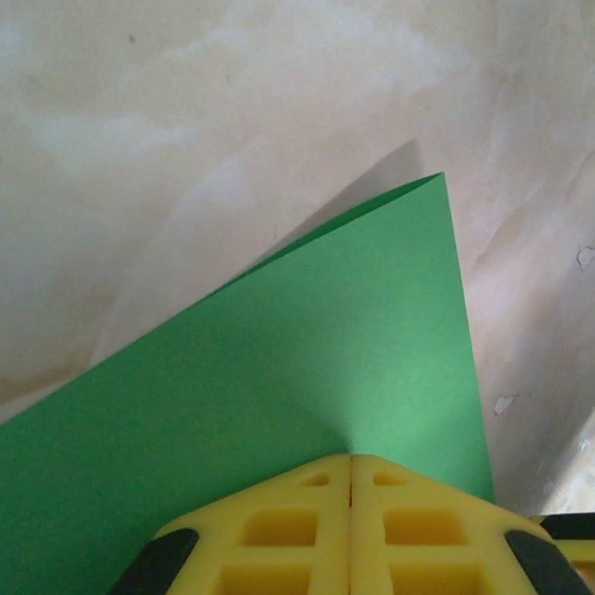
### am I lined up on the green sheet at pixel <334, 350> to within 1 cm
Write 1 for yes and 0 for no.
0

